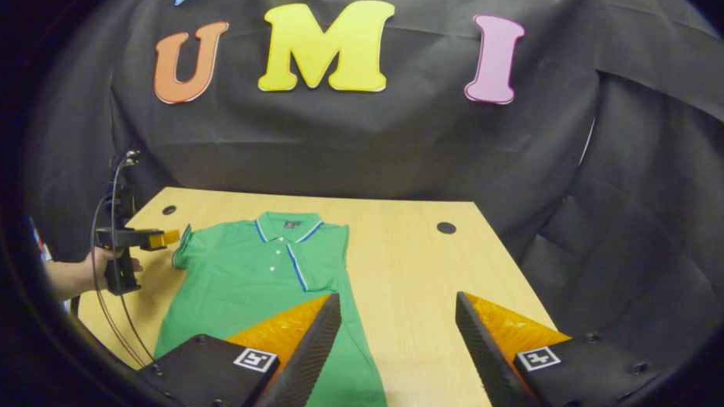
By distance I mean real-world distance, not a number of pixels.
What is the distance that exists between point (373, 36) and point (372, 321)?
28.40 inches

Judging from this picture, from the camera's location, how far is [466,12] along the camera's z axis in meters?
0.428

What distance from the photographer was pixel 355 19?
1.552ft

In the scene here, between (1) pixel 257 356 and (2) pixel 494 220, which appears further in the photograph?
(2) pixel 494 220

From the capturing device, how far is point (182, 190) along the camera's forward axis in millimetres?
765

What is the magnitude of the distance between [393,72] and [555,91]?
1.610 feet

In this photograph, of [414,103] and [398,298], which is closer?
[398,298]

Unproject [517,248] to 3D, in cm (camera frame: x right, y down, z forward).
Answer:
(62.5, 22.3, 85.8)

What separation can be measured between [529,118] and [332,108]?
570 millimetres

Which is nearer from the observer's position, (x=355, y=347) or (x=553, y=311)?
(x=355, y=347)

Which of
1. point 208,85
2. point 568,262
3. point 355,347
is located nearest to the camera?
point 355,347

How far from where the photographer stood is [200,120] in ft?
2.031

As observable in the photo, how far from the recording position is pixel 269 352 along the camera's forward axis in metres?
0.082

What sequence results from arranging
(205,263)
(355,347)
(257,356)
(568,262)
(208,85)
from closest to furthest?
(257,356), (355,347), (205,263), (208,85), (568,262)

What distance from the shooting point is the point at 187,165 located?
701mm

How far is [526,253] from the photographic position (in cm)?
86.4

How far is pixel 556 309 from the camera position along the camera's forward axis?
0.693 meters

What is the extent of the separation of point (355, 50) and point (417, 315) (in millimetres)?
692

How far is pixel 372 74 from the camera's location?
0.558 m

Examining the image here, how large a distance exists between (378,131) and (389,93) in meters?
0.121

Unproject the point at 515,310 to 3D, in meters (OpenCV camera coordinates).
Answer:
(0.287, 0.243, 0.372)

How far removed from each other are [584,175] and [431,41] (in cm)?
68.5

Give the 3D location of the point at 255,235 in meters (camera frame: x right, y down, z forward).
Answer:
(-0.269, 0.093, 0.581)
